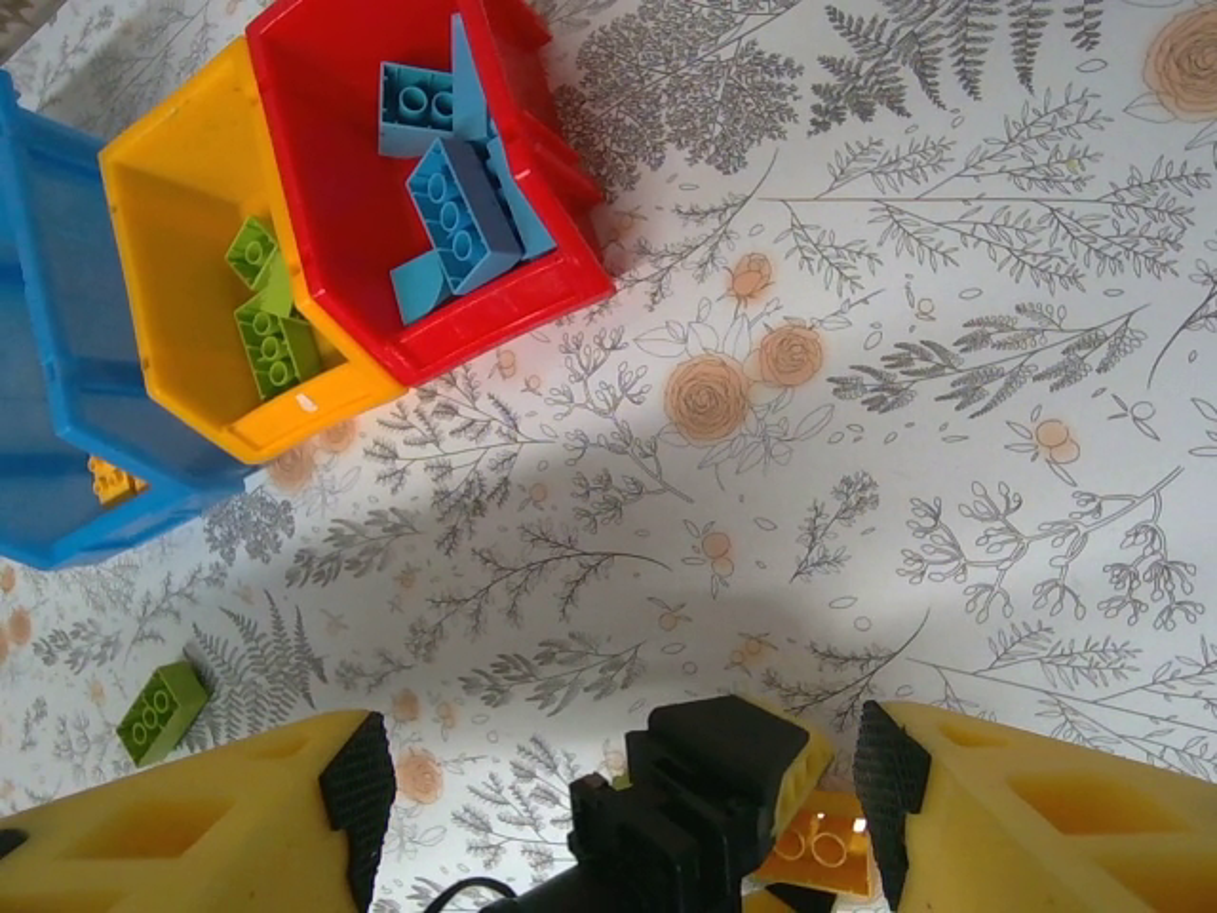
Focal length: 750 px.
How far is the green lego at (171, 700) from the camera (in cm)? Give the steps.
Physical size ≈ 7.4 cm
Endpoints: (131, 760), (196, 664)
Size in pixels = √((196 - 131)² + (760 - 664)²) = 116 px
Distance = focal length · physical size / size in pixels = 750 · 7.4 / 116 = 47.8 cm
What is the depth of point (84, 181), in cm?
40.7
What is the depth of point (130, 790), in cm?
6.9
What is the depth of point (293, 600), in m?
0.442
